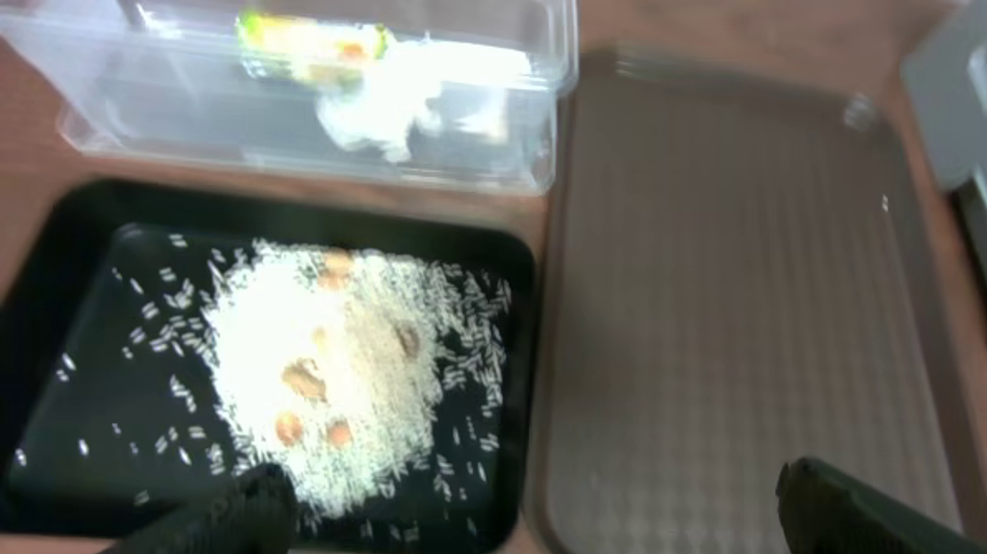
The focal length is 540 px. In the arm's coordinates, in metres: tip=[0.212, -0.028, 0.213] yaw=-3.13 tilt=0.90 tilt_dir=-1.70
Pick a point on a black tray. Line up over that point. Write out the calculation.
Black tray: pixel (71, 306)
Where the gripper would land: (458, 525)
Error right in the picture ≈ -0.229 m
Error up in the picture ≈ 0.111 m
Picture right, in the arm's axes = (cos(yaw), sin(yaw)) = (cos(-3.13), sin(-3.13)) = (-1.000, -0.012)
Picture up, in the arm's axes = (-sin(yaw), cos(yaw)) = (0.012, -1.000)
Move = error right × picture right + error up × picture up = -0.229 × (-1.000, -0.012) + 0.111 × (0.012, -1.000) = (0.230, -0.108) m
Goal = tip + move = (0.212, -0.028) + (0.230, -0.108) = (0.442, -0.136) m
Length of the move = √(0.230² + (-0.108)²) = 0.254 m
Lined up before the move (within 0.02 m)? 0.254 ≥ 0.02, so no
